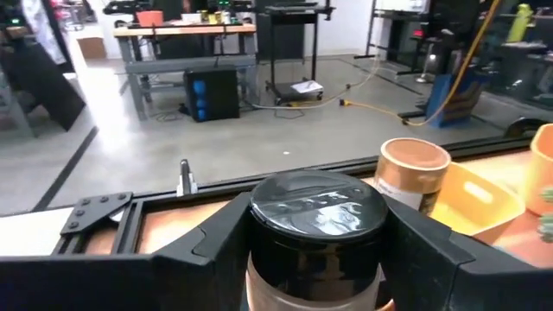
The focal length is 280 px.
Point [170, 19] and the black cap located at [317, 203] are 10.3 feet apart.
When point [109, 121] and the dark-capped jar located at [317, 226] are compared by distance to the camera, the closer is the dark-capped jar located at [317, 226].
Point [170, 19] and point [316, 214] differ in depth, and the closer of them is point [316, 214].
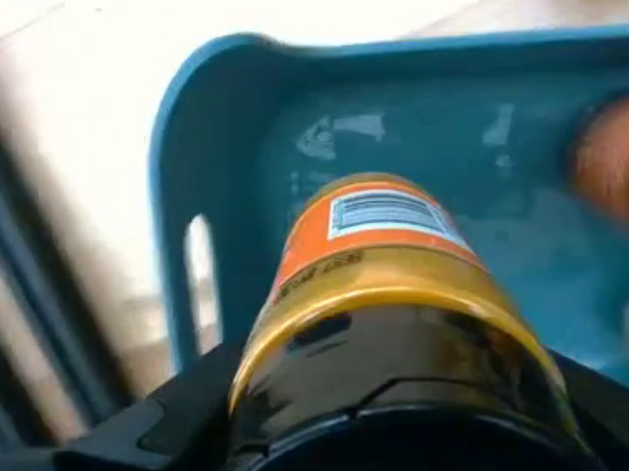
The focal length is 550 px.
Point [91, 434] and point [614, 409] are 0.2 feet apart.
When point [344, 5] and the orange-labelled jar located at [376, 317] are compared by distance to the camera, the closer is the orange-labelled jar located at [376, 317].
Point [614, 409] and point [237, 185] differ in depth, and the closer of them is point [614, 409].
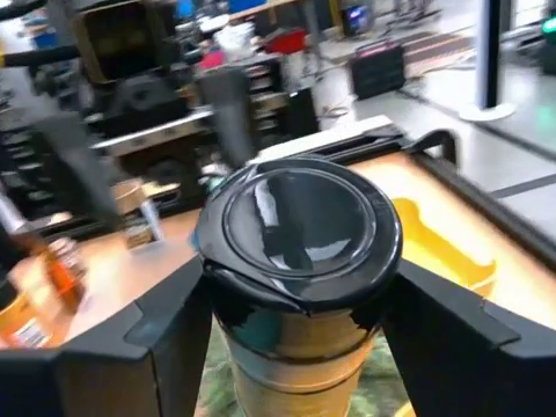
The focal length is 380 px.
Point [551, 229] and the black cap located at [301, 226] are 6.1 feet apart.
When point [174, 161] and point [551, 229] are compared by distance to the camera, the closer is point [174, 161].
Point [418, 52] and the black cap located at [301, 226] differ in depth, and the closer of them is the black cap located at [301, 226].
